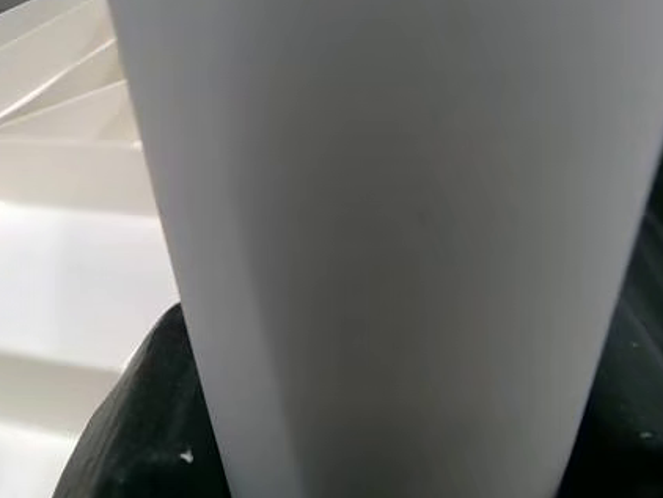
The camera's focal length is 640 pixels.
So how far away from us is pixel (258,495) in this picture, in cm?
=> 6.1 centimetres
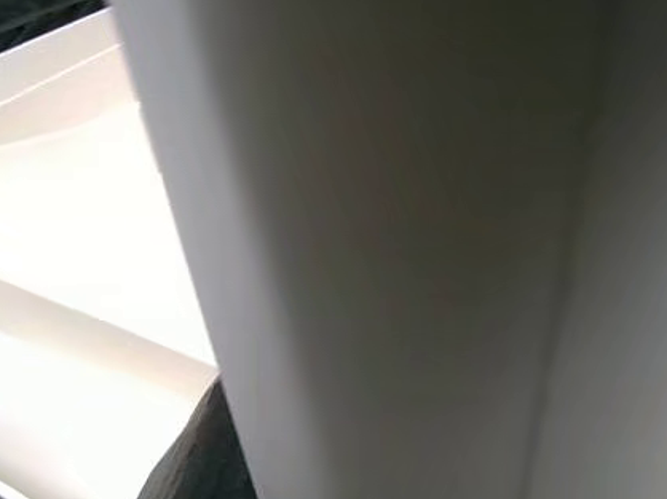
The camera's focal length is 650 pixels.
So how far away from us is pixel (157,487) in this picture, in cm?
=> 6.4 centimetres
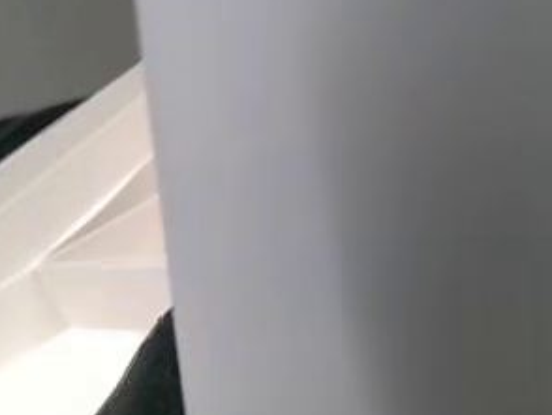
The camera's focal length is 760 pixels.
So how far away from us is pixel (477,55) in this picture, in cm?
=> 4.5 centimetres
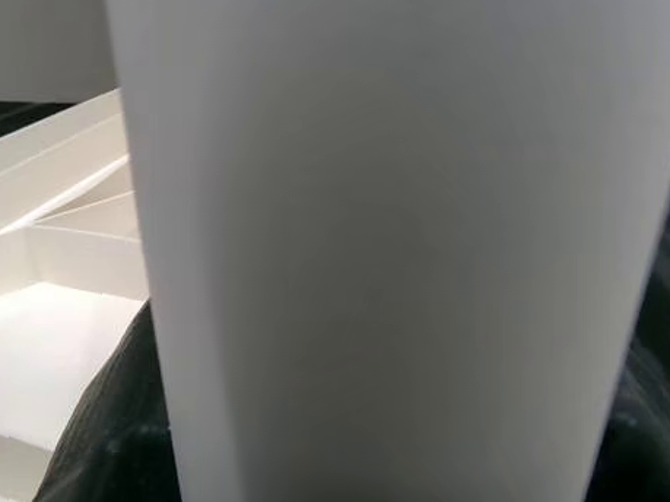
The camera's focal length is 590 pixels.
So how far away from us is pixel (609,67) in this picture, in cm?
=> 4.9 centimetres
